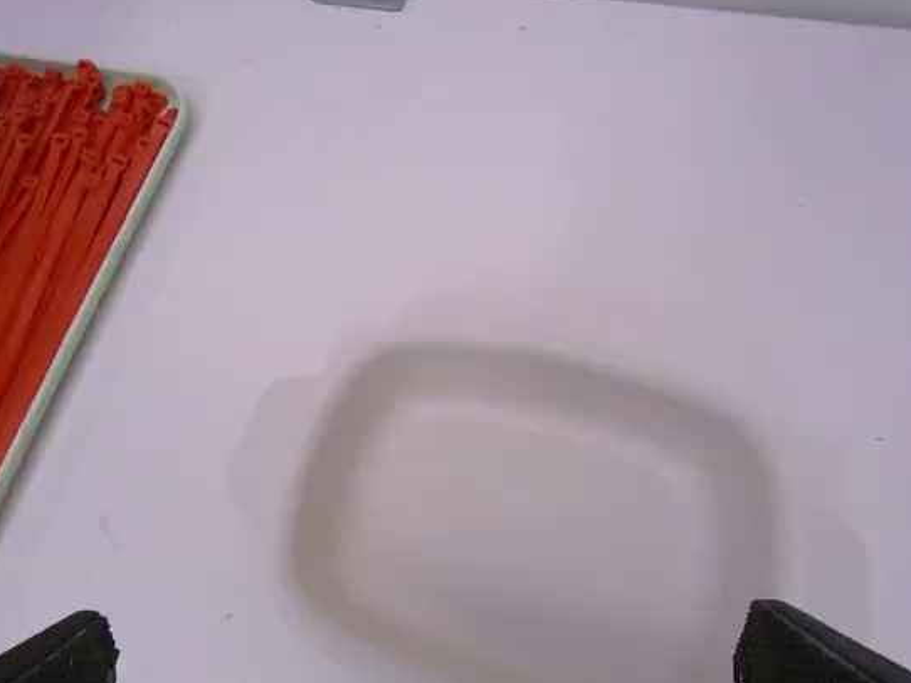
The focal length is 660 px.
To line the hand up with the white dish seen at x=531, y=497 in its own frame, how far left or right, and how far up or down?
Move 4.6 cm to the right and 9.0 cm down.
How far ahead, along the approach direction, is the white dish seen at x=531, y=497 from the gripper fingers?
17.2 cm or so.
